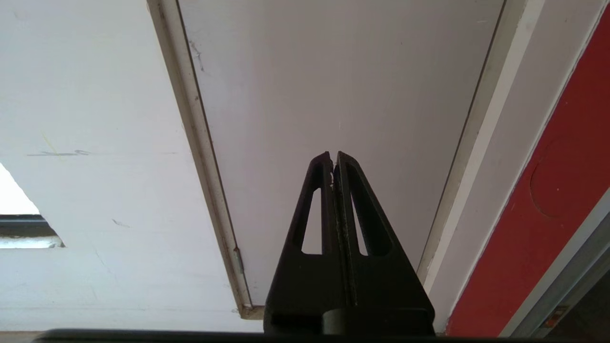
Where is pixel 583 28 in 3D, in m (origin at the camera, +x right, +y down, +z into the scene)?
(0.422, -0.226, 0.468)

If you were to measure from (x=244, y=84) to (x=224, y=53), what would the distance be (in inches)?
2.48

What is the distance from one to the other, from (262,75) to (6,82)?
1.493ft

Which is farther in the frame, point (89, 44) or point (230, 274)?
point (230, 274)

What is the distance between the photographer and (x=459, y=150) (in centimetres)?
65.2

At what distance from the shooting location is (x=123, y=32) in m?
0.488

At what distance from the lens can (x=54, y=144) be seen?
62.3cm

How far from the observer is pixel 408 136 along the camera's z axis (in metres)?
0.630

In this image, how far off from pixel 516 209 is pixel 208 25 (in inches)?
27.45

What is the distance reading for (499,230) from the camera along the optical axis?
0.704m

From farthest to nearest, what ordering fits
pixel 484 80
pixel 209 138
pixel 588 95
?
pixel 209 138, pixel 484 80, pixel 588 95

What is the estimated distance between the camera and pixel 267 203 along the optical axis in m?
0.751

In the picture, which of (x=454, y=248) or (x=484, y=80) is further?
(x=454, y=248)

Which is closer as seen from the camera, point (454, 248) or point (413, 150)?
point (413, 150)

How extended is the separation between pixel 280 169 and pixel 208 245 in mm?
305

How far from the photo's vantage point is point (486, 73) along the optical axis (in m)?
0.550

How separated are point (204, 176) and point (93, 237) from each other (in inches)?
15.12

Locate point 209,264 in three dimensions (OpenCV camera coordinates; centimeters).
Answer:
(-27.1, 24.4, 86.1)

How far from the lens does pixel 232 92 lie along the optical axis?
0.577m

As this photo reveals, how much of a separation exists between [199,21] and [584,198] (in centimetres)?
67.8

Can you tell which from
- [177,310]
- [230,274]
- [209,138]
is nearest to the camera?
[209,138]

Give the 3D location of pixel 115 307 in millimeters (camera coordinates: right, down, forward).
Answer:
(-639, 434, 1023)

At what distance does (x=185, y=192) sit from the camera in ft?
2.280
